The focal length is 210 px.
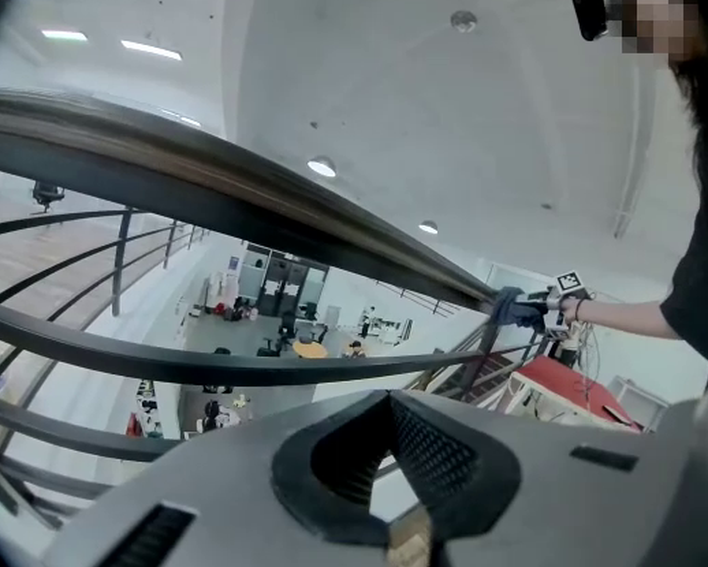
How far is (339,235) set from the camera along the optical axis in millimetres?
257

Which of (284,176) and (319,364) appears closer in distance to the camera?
(284,176)

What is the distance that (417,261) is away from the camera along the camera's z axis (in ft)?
1.095

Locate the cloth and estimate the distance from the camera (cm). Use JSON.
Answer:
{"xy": [510, 303], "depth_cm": 50.1}

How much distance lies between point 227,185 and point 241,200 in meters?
0.020

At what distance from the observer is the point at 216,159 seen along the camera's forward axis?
16.6 cm

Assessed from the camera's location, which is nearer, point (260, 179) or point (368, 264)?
point (260, 179)

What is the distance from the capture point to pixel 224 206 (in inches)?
7.59

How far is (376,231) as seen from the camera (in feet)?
0.912

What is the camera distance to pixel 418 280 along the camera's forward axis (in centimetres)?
36.7

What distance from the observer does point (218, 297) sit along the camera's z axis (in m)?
7.023

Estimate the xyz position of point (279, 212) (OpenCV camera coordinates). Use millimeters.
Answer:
(-82, -76, 216)

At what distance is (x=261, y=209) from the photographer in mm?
208

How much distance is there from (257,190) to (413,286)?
29.1 centimetres

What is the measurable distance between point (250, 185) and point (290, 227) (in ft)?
0.203

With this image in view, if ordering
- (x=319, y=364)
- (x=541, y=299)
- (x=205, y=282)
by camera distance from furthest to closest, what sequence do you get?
1. (x=205, y=282)
2. (x=541, y=299)
3. (x=319, y=364)

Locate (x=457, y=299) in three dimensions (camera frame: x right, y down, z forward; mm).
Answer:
(254, 41, 469)

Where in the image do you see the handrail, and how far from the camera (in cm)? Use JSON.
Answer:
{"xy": [260, 194], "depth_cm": 19.9}

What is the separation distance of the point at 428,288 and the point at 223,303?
8415mm
